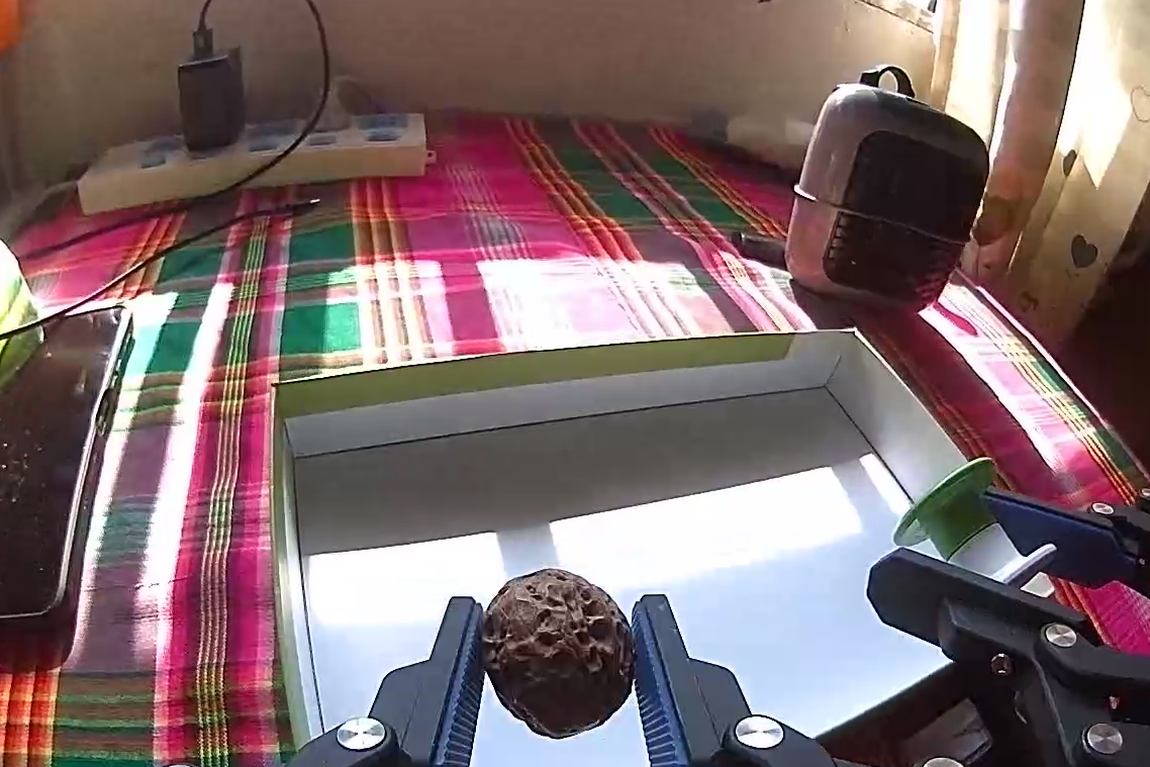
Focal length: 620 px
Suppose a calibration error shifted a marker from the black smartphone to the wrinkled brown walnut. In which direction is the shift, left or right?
right
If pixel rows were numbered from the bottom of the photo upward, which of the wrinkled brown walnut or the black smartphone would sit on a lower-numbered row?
the wrinkled brown walnut
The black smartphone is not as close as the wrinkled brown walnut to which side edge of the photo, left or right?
right
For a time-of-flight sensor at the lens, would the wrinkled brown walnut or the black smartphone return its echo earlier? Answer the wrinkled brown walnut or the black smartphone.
the wrinkled brown walnut
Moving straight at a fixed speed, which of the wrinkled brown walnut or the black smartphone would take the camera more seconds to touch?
the black smartphone
